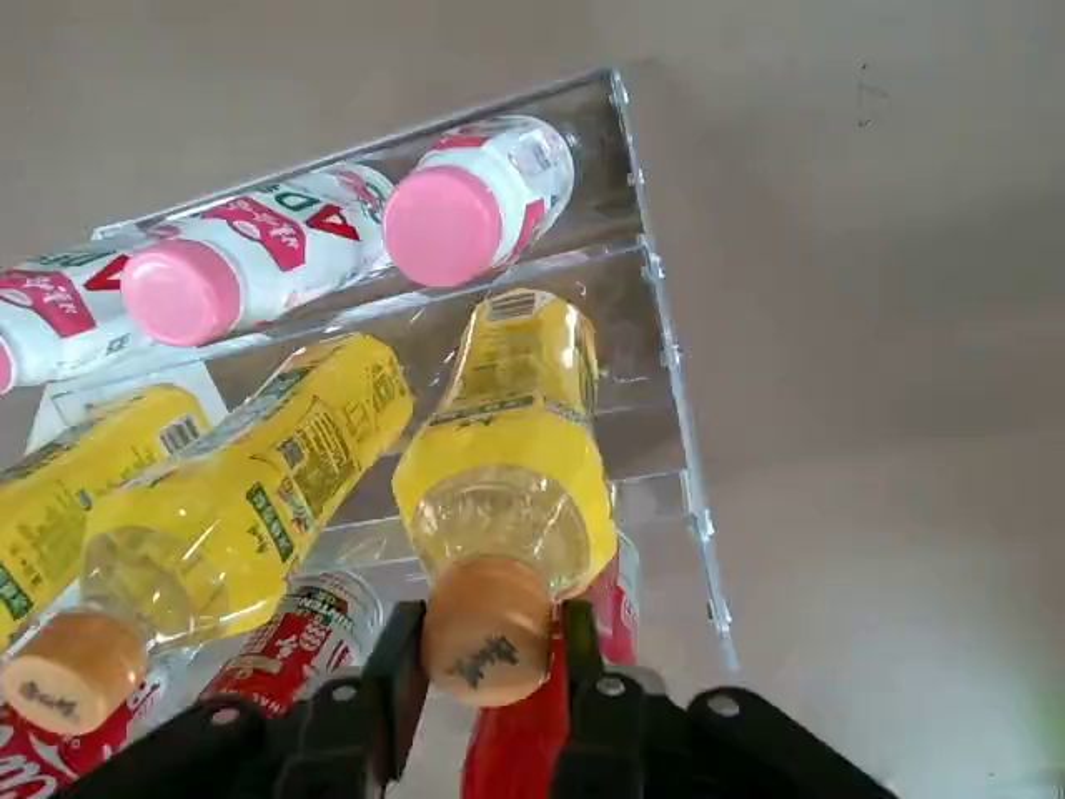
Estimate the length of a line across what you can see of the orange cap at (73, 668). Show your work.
True size ≈ 2.9 cm
Edges: (37, 632), (114, 709)
Size in pixels = √((114 − 37)² + (709 − 632)²) = 109 px
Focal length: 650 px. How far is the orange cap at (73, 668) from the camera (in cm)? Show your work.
Distance = focal length × true size / size in pixels = 650 × 2.9 / 109 = 17.3 cm
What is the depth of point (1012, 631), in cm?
48.4
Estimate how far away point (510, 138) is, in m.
0.28
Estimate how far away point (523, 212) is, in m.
0.25
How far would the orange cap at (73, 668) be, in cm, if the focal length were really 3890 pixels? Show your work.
Distance = focal length × true size / size in pixels = 3890 × 2.9 / 109 = 103.5 cm
